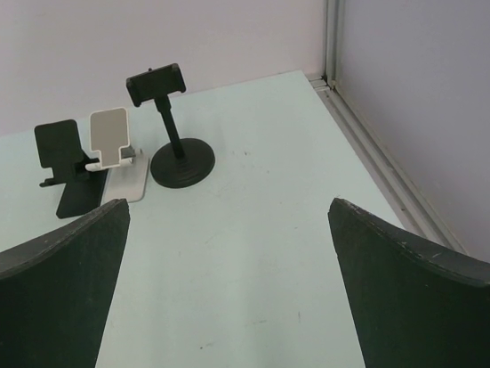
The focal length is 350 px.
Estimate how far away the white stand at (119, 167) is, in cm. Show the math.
Real size ≈ 15.4 cm
Opposite edges: (94, 112), (135, 202)
Size in pixels = √((135 - 94)² + (202 - 112)²) = 99 px
Distance from the camera = focal length · real size / size in pixels = 350 · 15.4 / 99 = 54.4 cm
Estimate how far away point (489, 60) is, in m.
0.37
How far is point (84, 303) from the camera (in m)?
0.10
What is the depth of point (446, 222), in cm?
48.8
